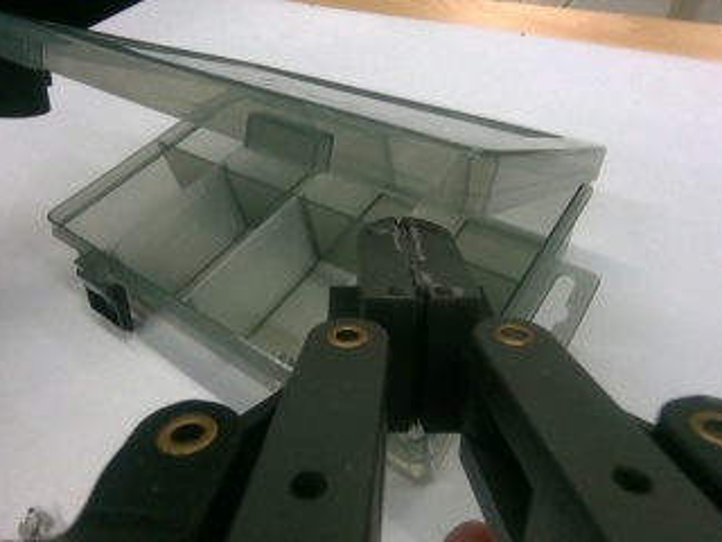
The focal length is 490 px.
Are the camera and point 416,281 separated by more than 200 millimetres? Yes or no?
No.
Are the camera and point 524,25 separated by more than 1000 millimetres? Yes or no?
No.
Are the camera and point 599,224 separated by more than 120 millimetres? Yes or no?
Yes.
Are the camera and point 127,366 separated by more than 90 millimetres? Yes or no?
Yes.
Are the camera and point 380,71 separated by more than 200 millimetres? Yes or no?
Yes.
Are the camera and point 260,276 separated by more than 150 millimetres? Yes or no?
Yes.
